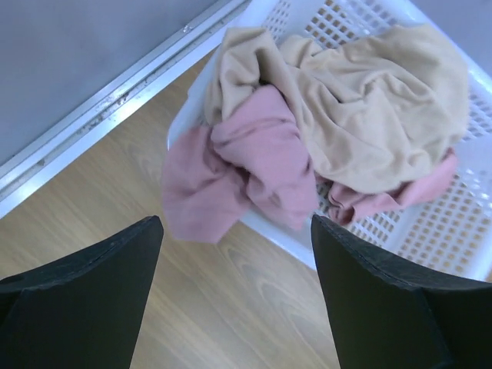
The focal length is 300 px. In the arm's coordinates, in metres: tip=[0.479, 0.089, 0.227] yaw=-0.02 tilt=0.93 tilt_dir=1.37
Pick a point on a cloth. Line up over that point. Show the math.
Cloth: pixel (238, 163)
Spot straight below the gripper: (215, 211)
Gap right in the picture ≈ 0.014 m
Gap up in the picture ≈ 0.035 m
Picture right, in the arm's axes = (cos(yaw), sin(yaw)) = (cos(-0.02), sin(-0.02)) = (1.000, -0.020)
Picture up, in the arm's axes = (-sin(yaw), cos(yaw)) = (0.020, 1.000)
Move = gap right · picture right + gap up · picture up = 0.014 · (1.000, -0.020) + 0.035 · (0.020, 1.000) = (0.015, 0.035) m
Target = tip + move = (0.479, 0.089) + (0.015, 0.035) = (0.494, 0.124) m
Distance to move = √(0.015² + 0.035²) = 0.038 m
Lined up before the move (within 0.02 m)? 0.038 ≥ 0.02, so no
